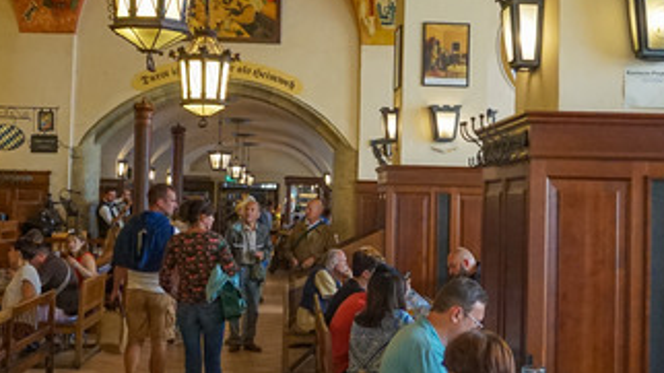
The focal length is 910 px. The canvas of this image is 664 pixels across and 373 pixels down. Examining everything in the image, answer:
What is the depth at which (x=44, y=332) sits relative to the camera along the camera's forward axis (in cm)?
690

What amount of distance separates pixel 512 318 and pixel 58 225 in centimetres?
1000

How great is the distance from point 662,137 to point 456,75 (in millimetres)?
4864

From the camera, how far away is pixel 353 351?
192 inches

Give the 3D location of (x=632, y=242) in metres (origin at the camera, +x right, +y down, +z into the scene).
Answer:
(1.50, 0.28, 4.47)

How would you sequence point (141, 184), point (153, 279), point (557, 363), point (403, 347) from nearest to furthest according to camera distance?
point (403, 347) → point (557, 363) → point (153, 279) → point (141, 184)

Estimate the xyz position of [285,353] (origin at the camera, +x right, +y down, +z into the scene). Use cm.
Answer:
(-39, 145, 796)

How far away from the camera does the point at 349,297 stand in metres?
5.58

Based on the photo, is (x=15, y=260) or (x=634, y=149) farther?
(x=15, y=260)

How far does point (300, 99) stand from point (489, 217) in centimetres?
1070

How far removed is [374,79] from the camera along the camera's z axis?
1576 centimetres

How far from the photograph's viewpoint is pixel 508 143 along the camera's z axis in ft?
16.1

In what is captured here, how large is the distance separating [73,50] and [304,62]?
3.94 metres

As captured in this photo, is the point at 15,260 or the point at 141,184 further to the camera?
the point at 141,184

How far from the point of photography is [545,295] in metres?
4.45

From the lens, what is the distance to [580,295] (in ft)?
14.7

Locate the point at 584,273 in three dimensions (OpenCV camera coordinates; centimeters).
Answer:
(126, 43, 448)

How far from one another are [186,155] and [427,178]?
21501 millimetres

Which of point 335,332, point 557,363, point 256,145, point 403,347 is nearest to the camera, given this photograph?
point 403,347

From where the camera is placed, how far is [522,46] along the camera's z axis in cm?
491

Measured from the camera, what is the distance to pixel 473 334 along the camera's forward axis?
2.59 meters

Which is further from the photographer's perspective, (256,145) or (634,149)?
(256,145)

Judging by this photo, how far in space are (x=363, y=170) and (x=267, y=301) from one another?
9.08ft
